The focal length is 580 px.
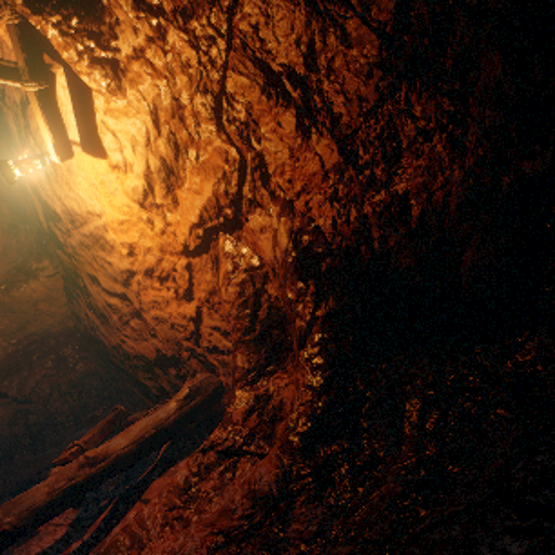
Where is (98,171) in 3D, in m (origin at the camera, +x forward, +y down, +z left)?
(6.17, -1.04, 1.84)

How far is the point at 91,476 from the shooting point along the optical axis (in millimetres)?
5359

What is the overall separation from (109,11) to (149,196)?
161 cm

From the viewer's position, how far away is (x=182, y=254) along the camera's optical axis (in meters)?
5.90

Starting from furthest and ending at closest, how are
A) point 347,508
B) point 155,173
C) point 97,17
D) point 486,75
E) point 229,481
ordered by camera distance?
point 155,173
point 97,17
point 229,481
point 347,508
point 486,75

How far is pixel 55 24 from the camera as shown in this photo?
502cm

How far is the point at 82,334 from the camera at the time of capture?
9079 millimetres

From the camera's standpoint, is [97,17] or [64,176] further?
[64,176]

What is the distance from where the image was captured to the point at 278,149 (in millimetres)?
4227

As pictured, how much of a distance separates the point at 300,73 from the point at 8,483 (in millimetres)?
7163

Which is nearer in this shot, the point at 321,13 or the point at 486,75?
the point at 486,75

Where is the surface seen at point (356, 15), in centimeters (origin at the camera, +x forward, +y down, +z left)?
(335, -136, -41)

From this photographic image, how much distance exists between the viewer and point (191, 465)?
4.49 metres

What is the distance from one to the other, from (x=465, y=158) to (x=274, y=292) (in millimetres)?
2059

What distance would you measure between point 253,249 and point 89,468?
105 inches

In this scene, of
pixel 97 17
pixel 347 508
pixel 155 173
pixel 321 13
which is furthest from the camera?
pixel 155 173

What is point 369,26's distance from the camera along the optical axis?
3344mm

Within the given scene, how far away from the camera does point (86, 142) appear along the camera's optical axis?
618 cm

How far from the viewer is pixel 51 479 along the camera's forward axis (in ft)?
17.3

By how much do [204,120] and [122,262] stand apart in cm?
258

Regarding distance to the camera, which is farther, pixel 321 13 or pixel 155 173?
pixel 155 173

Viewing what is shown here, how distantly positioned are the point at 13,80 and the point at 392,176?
378cm

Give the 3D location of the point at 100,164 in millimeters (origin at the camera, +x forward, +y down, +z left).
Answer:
(6136, -1108, 1813)
